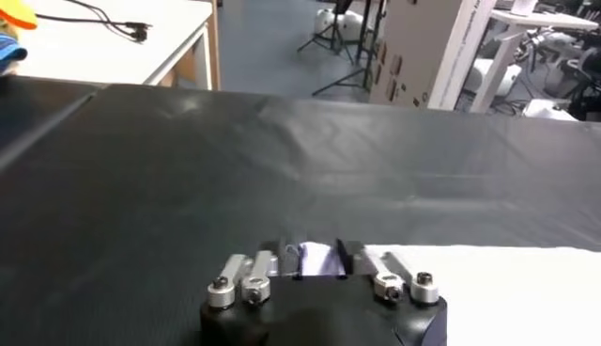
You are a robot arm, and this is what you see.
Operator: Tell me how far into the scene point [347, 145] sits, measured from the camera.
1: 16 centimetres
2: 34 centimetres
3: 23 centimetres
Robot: 2
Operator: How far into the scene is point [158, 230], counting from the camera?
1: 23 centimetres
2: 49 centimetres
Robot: 1
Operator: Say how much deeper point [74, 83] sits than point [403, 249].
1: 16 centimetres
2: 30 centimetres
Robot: 1
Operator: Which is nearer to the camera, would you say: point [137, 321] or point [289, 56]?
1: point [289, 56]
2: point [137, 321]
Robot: 2
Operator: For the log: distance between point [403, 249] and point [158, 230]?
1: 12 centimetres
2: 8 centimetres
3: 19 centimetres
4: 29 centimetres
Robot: 3
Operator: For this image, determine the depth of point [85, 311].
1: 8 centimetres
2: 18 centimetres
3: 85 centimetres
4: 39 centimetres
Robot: 2
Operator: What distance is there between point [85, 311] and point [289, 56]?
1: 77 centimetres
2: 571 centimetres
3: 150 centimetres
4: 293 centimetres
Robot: 4
